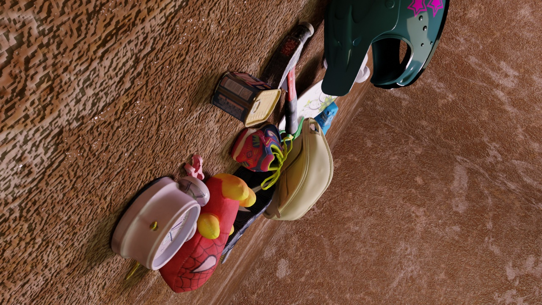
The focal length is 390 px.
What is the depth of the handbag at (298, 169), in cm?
87.6
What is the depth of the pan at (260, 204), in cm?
104.8
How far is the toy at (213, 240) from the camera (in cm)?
67.1
